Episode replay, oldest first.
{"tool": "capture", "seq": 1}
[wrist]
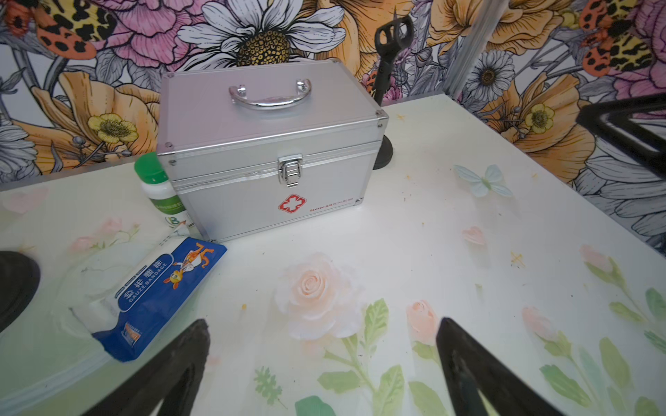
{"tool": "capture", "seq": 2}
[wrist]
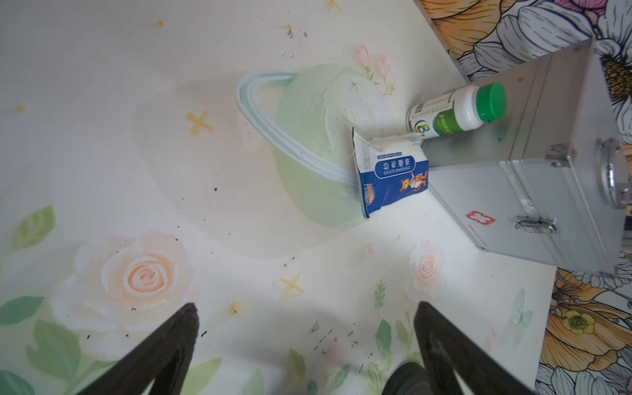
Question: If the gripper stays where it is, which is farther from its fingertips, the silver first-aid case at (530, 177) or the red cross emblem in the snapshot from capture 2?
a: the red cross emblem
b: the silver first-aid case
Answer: a

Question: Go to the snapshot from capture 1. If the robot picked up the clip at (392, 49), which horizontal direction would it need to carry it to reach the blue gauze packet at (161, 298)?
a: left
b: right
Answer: a

